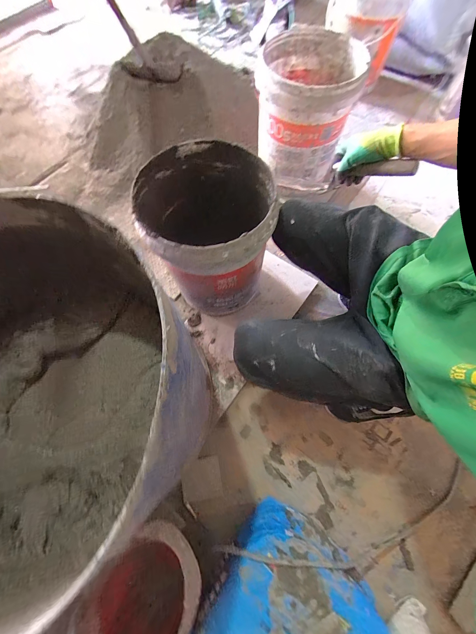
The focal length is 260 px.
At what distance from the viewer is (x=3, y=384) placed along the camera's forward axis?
1.745 feet

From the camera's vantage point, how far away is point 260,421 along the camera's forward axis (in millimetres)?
701

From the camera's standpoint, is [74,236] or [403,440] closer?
[74,236]

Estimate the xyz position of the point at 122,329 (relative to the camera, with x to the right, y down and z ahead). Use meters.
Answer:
(-0.269, 0.029, 0.595)

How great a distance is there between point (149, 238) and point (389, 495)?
81.2 cm

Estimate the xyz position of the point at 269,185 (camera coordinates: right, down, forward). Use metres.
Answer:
(0.069, -0.285, 0.553)

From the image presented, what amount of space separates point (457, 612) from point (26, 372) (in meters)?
1.041

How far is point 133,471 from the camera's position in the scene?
492 millimetres

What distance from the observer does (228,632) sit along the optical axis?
44.7 cm

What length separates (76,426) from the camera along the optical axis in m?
0.512

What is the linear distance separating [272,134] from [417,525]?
3.605 ft

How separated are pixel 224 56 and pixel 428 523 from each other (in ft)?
5.953

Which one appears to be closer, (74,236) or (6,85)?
(74,236)

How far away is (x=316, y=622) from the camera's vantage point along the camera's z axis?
435 mm

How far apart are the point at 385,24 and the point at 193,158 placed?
3.014 feet

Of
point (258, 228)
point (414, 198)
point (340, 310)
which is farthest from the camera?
point (414, 198)

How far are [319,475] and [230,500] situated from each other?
0.231m

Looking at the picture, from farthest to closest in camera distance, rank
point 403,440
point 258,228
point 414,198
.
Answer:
point 414,198, point 403,440, point 258,228

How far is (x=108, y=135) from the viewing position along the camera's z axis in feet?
3.106

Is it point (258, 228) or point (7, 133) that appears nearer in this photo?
point (258, 228)

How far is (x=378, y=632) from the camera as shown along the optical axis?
1.417 ft

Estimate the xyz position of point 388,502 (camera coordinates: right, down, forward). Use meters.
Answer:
(0.366, 0.451, 0.622)

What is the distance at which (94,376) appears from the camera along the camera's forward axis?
21.69 inches
